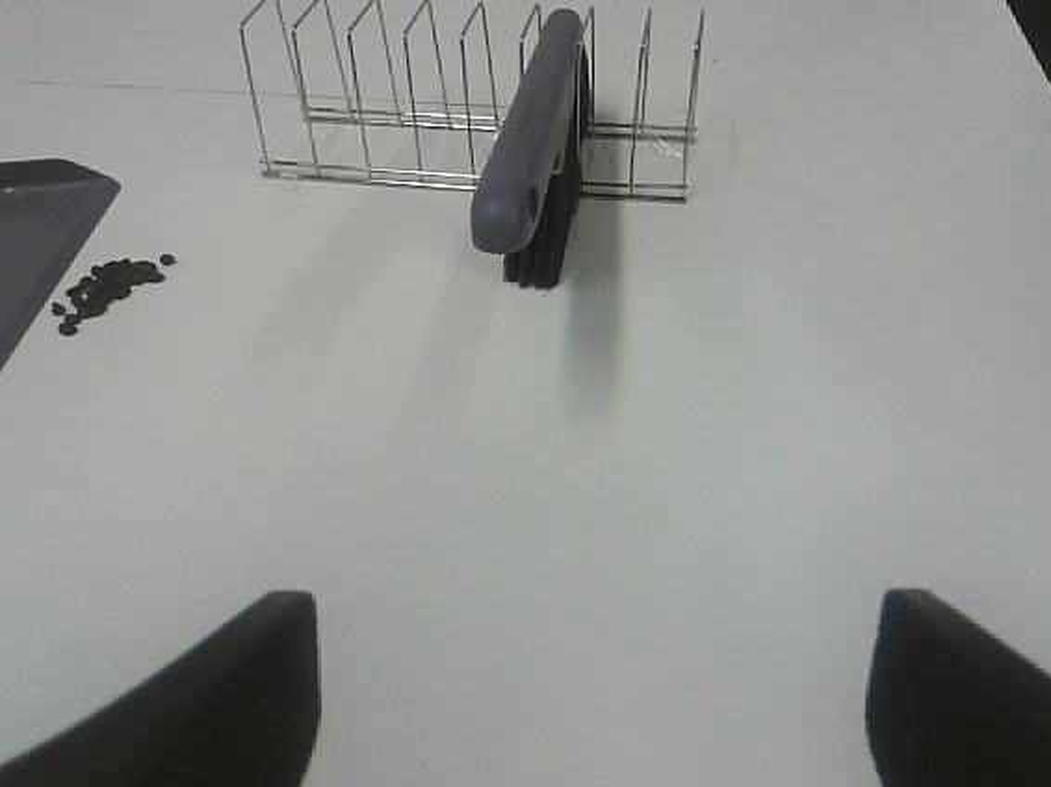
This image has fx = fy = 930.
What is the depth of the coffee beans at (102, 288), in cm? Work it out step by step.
True span ≈ 6.5 cm
Edges: (57, 316), (151, 260)
Span in the image = √((151 − 57)² + (316 − 260)²) = 109 px
Depth = focal length × true span / span in the image = 930 × 6.5 / 109 = 55.5 cm
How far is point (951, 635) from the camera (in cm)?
10.3
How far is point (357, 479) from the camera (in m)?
0.471
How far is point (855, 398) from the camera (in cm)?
51.5
